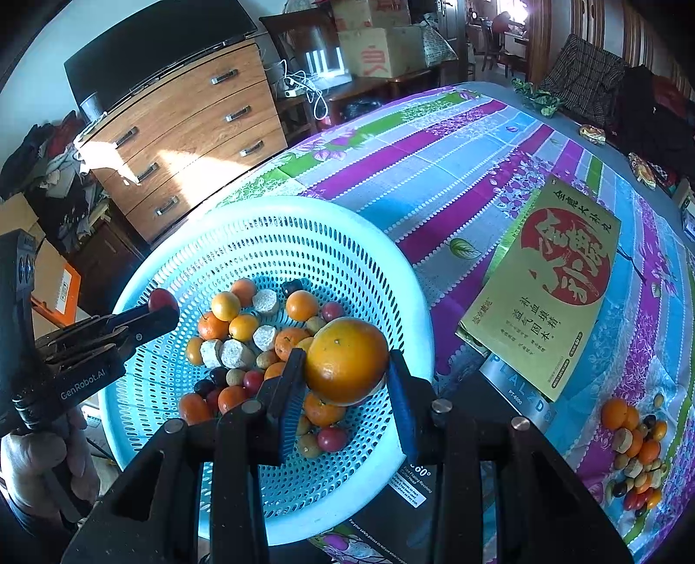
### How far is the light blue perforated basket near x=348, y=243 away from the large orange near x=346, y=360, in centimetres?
18.4 cm

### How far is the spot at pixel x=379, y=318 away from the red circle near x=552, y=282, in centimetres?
17.8 cm

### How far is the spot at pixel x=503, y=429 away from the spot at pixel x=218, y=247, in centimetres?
34.1 cm

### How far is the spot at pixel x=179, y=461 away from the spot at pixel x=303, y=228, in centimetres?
27.2 cm

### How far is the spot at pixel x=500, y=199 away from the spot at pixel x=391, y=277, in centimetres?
33.6 cm

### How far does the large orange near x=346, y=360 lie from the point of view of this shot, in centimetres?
10.0 cm

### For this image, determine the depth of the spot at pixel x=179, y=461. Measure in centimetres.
4.8 cm

